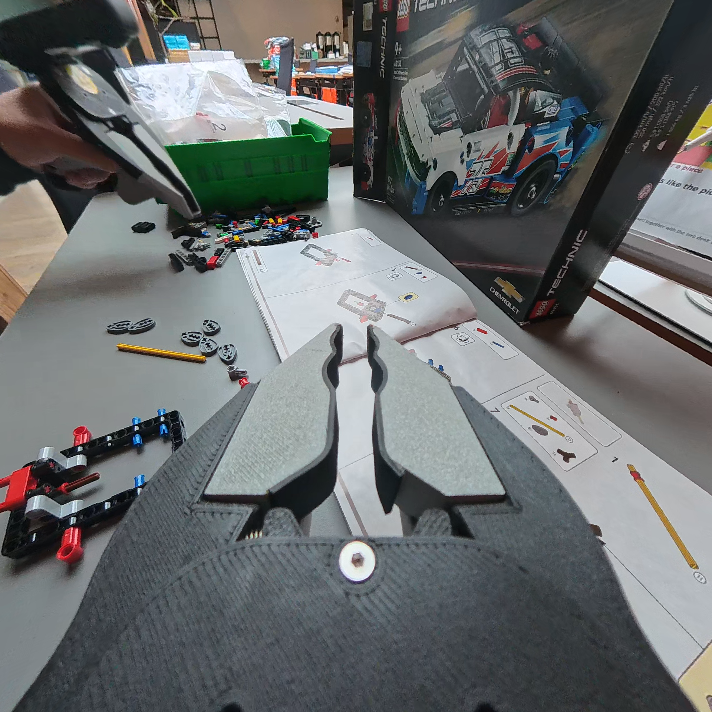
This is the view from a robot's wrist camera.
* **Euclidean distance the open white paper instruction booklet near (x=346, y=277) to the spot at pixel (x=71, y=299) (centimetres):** 30.9
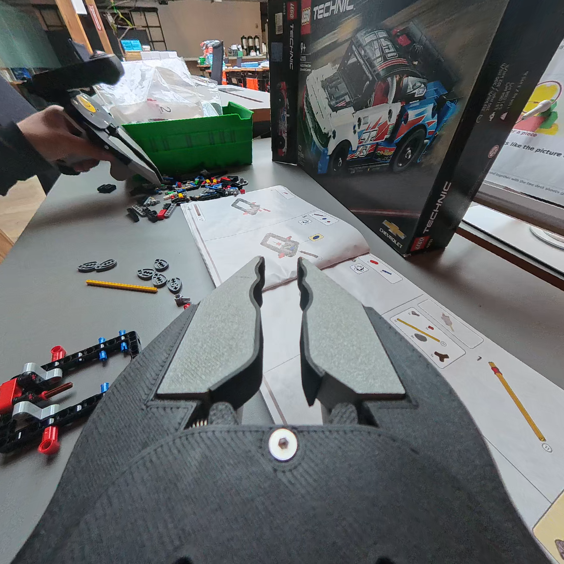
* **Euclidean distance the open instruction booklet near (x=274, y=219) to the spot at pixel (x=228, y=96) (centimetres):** 94.3
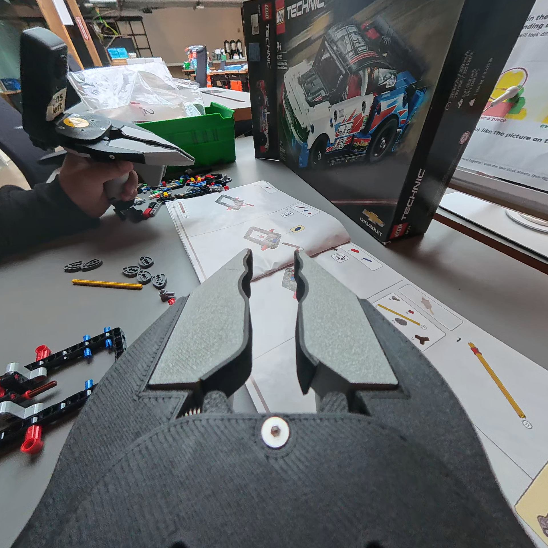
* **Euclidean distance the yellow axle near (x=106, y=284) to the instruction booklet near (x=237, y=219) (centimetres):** 19.0
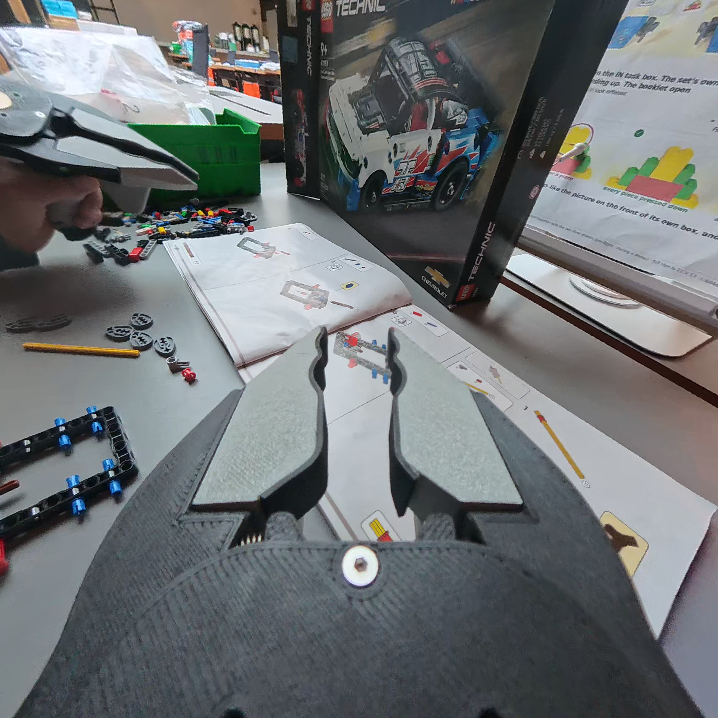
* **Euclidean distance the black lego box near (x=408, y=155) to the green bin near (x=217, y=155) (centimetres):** 33.4
